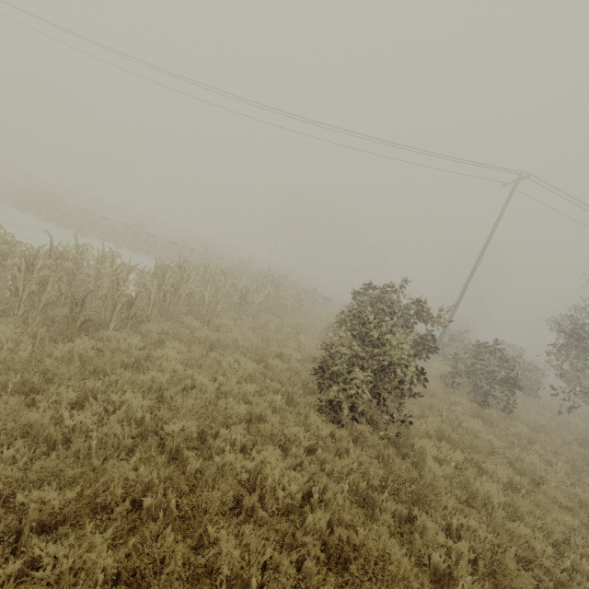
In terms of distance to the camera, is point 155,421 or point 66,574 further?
point 155,421

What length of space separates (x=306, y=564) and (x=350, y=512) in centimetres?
105

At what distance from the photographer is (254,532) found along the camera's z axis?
373cm

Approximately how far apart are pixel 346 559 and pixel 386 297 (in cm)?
684

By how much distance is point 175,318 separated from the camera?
933 cm

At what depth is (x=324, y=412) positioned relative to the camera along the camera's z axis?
657 centimetres

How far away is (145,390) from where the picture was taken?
524 cm

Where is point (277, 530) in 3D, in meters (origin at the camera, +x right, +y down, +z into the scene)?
(-0.23, 3.13, 3.91)

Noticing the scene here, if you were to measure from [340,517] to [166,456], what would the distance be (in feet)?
8.65

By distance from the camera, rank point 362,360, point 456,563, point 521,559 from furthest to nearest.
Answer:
1. point 362,360
2. point 521,559
3. point 456,563

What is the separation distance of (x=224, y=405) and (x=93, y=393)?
7.09 ft

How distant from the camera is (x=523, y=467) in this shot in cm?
768

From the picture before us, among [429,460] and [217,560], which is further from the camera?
[429,460]

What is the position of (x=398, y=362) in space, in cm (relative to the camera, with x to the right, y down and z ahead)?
(246, 159, 693)

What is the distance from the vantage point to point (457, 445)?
7.84m

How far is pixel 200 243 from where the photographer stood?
3500 cm

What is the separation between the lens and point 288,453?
530 cm

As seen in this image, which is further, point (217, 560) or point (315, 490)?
point (315, 490)

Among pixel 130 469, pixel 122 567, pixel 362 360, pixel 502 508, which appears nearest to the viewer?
pixel 122 567

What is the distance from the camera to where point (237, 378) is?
695 centimetres

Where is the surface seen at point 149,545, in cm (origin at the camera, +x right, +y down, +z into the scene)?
(-149, 257, 302)

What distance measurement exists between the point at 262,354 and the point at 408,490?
499cm
